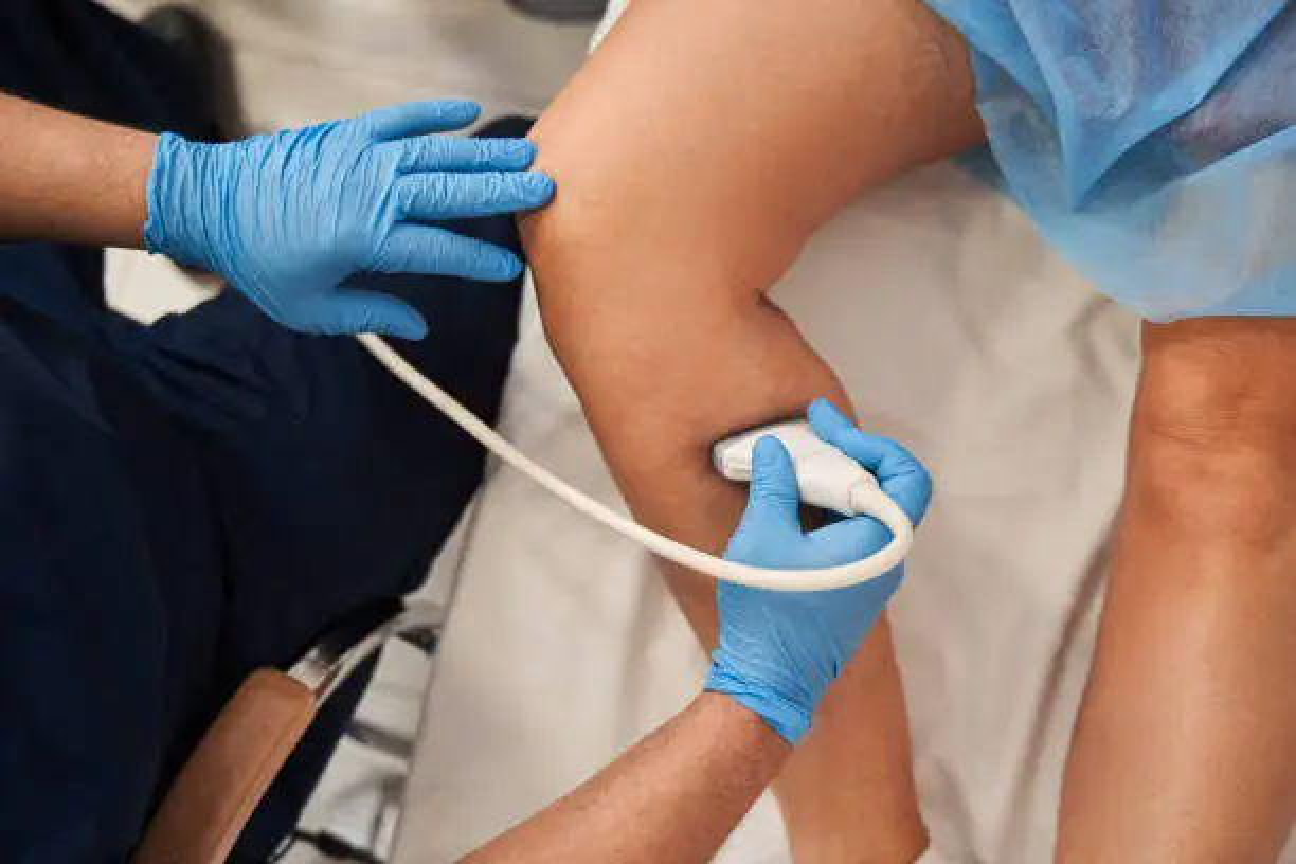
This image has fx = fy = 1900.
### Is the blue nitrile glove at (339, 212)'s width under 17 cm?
Yes.

